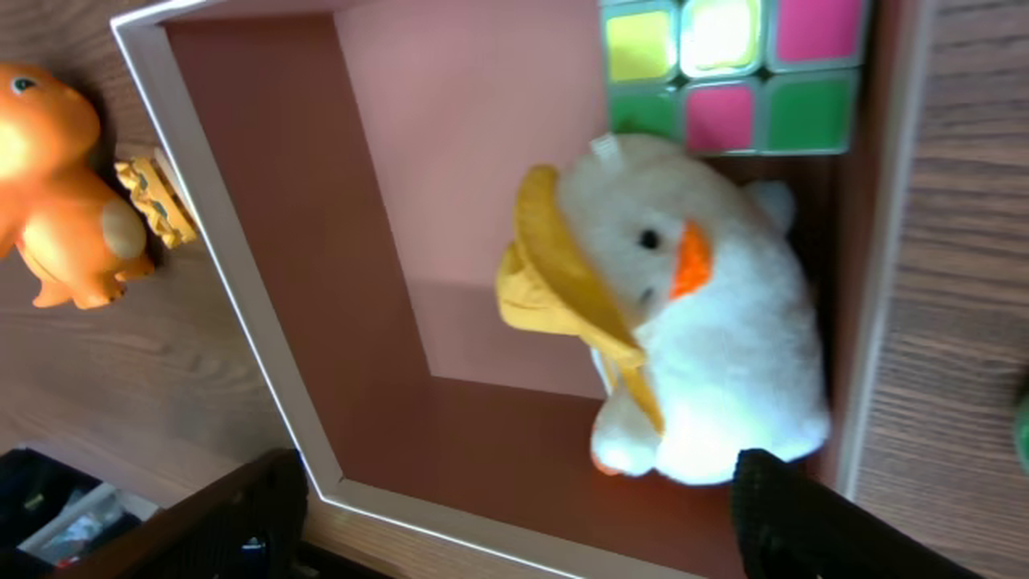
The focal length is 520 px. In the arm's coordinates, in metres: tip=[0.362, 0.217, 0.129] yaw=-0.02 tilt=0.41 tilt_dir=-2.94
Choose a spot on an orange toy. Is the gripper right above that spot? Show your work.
Orange toy: at (73, 227)
Going straight down, the gripper lands at: (647, 219)
Gap right in the picture ~ -0.316 m
Gap up in the picture ~ -0.042 m
Picture right, in the arm's axes = (cos(yaw), sin(yaw)) = (cos(-0.02), sin(-0.02)) = (1.000, -0.020)
Picture up, in the arm's axes = (-sin(yaw), cos(yaw)) = (0.020, 1.000)
Move = gap right * picture right + gap up * picture up = -0.316 * (1.000, -0.020) + (-0.042) * (0.020, 1.000) = (-0.317, -0.036) m
Goal = tip + move = (0.362, 0.217) + (-0.317, -0.036) = (0.045, 0.181) m
Length of the move = sqrt((-0.317)**2 + (-0.036)**2) = 0.319 m
Lined up (within 0.02 m)? 0.319 >= 0.02, so no
